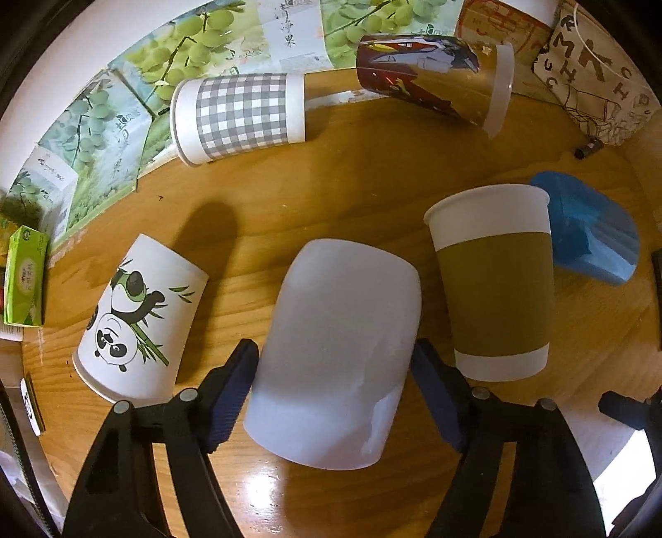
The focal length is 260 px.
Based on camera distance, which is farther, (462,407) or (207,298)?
(207,298)

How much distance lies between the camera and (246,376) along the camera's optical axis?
95 mm

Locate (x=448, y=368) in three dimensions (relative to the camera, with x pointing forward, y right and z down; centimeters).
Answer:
(8.6, 4.5, 3.5)

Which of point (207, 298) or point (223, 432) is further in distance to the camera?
point (207, 298)

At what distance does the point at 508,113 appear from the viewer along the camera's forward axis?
0.172 m

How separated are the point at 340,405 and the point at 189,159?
0.172 m

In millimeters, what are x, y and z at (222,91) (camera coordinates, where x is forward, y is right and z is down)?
(115, -67, -114)

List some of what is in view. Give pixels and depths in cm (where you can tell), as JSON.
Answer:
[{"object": "plain white cup", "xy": [335, 352], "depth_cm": 8.9}, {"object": "panda cup", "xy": [137, 323], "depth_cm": 9.6}, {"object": "checked cup", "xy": [240, 116], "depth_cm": 12.5}, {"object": "printed clear cup", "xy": [435, 79]}, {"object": "brown-banded paper cup", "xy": [495, 282], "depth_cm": 9.0}, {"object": "wooden table", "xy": [352, 186], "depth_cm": 16.1}]

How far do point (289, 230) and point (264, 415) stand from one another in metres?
0.109

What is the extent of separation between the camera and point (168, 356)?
0.359ft

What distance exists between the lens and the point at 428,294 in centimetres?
14.4

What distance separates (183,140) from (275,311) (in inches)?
4.92

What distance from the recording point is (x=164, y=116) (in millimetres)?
197

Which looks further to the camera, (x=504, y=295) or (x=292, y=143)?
(x=292, y=143)

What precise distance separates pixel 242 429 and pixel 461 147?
0.847 ft

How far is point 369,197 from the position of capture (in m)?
0.159

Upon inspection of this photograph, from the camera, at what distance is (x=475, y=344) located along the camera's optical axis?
0.098 meters

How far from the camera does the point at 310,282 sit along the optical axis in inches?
3.86
